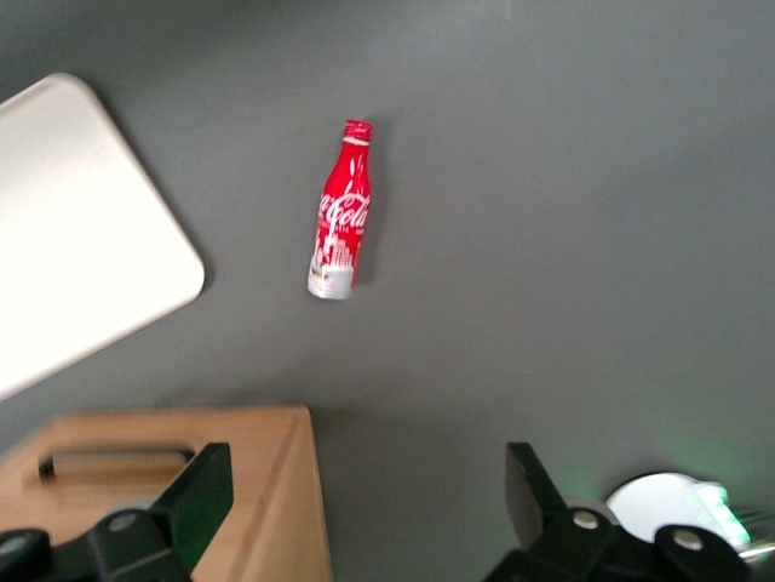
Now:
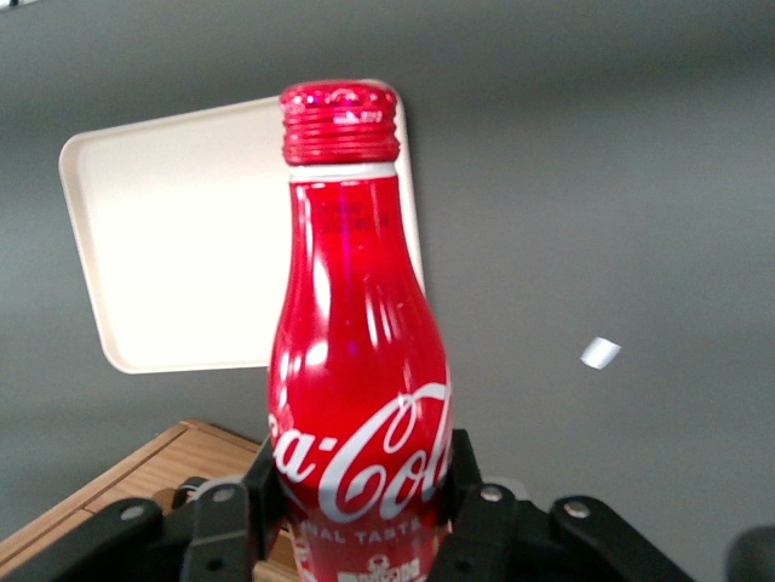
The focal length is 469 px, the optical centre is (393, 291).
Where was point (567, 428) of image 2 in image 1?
[345, 299]
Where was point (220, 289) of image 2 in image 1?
[23, 300]
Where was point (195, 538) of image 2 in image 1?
on the gripper
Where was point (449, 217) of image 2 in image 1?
[175, 167]
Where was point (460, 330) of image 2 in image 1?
[229, 255]
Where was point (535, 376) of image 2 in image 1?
[302, 268]
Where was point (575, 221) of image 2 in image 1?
[272, 132]
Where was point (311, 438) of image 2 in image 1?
moved
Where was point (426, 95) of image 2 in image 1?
[104, 69]
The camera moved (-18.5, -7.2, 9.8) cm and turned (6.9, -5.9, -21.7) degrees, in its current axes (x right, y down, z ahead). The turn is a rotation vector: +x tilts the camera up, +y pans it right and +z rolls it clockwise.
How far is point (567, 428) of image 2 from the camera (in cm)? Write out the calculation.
Same point in image 1: (345, 299)
Lens distortion: small
Corrected for the turn = (345, 299) rotated by (-6.9, 5.9, 21.7) degrees = (382, 345)
Disparity in x = 382 - 567 = -185 px
Pixels from centre = 382 - 393 = -11 px
Depth = (focal length * move right - pixels from centre * move ahead) / disparity = (469 * (-18.5) - (-11) * 9.8) / (-185) = (-8676.5 - (-107.8)) / (-185) = -8568.7 / (-185) = 46.3 cm
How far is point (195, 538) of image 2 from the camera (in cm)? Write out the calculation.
Same point in image 1: it moves with the camera, so can't triangulate
Depth ≈ 8.7 cm
